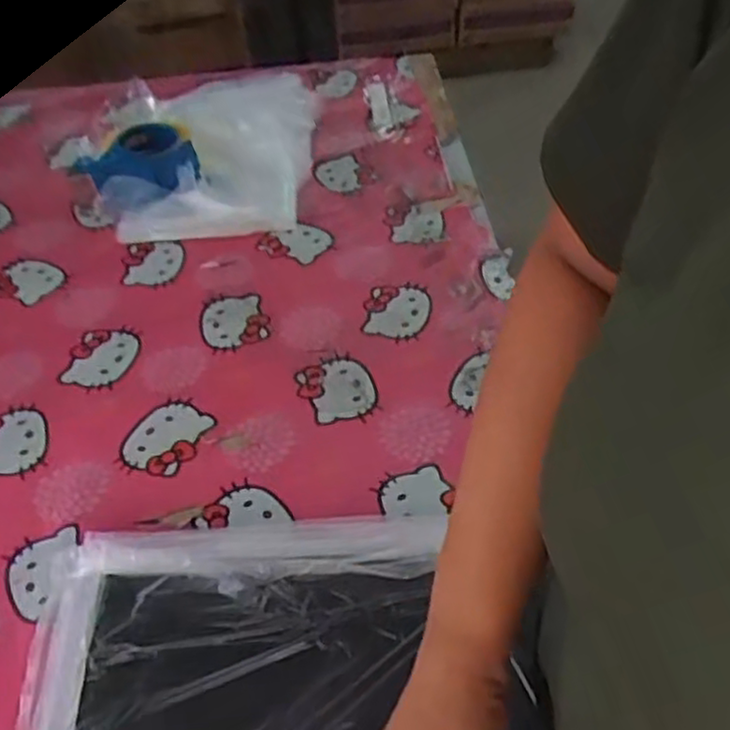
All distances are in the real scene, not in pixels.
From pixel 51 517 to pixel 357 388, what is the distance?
0.983 feet

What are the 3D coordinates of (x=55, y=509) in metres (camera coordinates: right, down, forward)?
(-0.273, 0.128, 0.640)

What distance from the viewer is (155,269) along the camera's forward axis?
0.841 meters

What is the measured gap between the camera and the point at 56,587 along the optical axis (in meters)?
0.580

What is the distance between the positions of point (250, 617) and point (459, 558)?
0.256m

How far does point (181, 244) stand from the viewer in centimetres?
86.8

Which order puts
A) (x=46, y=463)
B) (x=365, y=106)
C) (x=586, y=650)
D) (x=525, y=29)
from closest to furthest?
(x=586, y=650)
(x=46, y=463)
(x=365, y=106)
(x=525, y=29)

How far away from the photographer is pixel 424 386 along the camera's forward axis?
2.363 ft

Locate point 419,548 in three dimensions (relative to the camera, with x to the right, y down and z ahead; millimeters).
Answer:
(43, 144, 567)

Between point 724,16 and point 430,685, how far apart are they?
0.299 meters

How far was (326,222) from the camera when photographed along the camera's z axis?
88.5cm

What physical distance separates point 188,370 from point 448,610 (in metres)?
0.461

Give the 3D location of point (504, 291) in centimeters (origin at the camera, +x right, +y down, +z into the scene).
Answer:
(15.3, -8.0, 79.2)

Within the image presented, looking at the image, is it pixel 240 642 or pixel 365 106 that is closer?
pixel 240 642

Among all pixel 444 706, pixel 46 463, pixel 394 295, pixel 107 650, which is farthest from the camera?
pixel 394 295

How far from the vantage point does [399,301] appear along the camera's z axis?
2.609 feet

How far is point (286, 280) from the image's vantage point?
82.0 centimetres

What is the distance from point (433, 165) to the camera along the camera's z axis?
0.961 metres

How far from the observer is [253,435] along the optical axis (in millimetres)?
682

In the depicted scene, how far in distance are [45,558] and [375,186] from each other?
1.887 ft

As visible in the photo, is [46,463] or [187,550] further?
[46,463]

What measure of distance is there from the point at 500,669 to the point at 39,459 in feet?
1.623
